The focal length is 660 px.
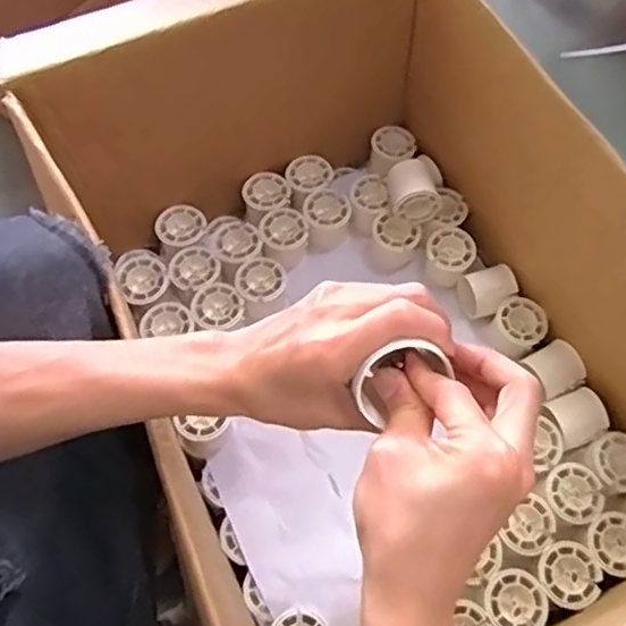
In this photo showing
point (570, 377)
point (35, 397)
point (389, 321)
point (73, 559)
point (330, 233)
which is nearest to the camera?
point (389, 321)

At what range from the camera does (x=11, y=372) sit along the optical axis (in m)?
0.372

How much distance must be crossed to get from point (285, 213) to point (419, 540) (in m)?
0.523

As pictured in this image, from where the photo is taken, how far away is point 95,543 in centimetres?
45.7

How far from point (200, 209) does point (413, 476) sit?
564 mm

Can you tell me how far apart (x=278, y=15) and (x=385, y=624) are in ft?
1.760

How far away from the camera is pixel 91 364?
37.3 cm

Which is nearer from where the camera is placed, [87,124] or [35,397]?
[35,397]

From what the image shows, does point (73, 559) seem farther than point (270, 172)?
No

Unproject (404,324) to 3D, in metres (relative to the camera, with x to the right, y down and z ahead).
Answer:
(0.046, 0.006, 0.324)

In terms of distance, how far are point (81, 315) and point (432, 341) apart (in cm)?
24.2

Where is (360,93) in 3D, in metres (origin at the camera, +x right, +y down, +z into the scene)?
(0.056, -0.256, 0.756)

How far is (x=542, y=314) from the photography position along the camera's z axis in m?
0.701

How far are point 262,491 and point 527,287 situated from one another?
0.358 meters

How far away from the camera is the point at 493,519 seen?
0.291 m

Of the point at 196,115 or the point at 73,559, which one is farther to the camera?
the point at 196,115

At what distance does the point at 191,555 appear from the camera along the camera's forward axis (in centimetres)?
39.1

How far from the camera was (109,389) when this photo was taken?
0.366 meters

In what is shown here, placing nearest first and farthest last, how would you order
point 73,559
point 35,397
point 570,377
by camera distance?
point 35,397 → point 73,559 → point 570,377

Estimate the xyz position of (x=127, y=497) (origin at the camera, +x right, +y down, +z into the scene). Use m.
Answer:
(-0.127, 0.127, 0.470)

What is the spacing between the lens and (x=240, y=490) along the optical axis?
668 millimetres

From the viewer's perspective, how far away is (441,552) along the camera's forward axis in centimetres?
28.5

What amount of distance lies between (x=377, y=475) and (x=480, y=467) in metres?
0.048
